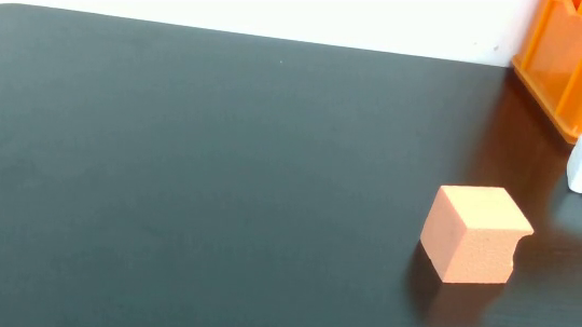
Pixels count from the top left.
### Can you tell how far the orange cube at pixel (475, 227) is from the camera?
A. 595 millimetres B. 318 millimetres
B.

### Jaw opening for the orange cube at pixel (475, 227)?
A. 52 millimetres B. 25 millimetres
A.

